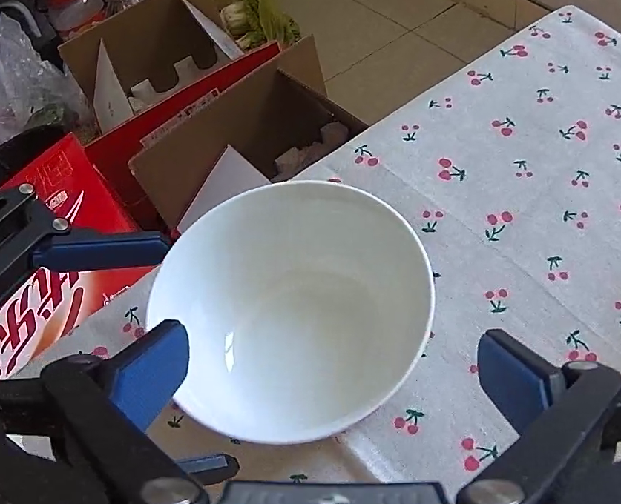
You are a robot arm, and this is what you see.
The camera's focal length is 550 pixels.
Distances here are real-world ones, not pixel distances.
how far apart pixel x=412, y=144 and pixel x=168, y=138
About 17.3 in.

how far apart pixel x=613, y=301 and pixel x=414, y=51
About 43.4 in.

how far apart pixel x=41, y=310 and pixel x=479, y=104
About 16.2 in.

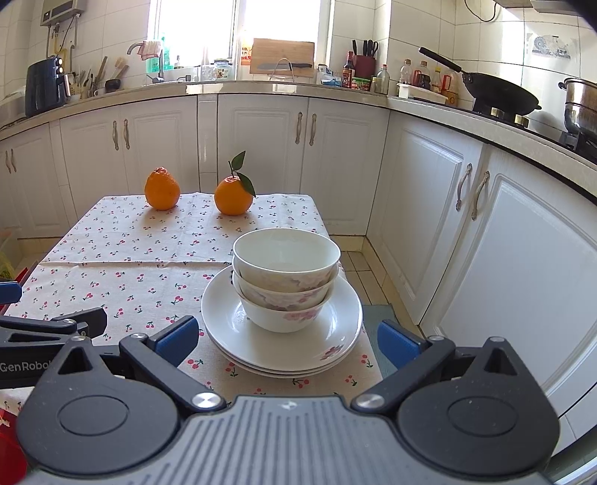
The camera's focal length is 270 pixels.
how far apart pixel x=238, y=101 and pixel x=158, y=375
About 47.1 in.

how far apart pixel x=427, y=150 and pixel x=109, y=124
About 53.1 in.

how far apart pixel x=350, y=25 and pixel x=434, y=231
About 53.7 in.

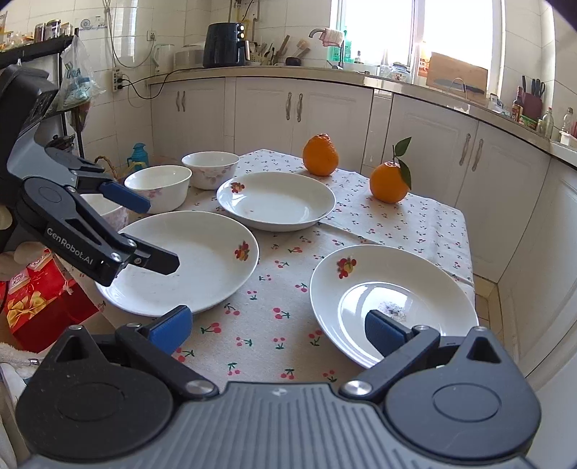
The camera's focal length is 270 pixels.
how far apart pixel x=414, y=145 and pixel x=369, y=353
About 41.8 in.

how far apart pixel x=421, y=80 and pixel x=421, y=83
About 0.7 in.

how far apart pixel x=264, y=264 and pixel x=109, y=292
About 7.0 in.

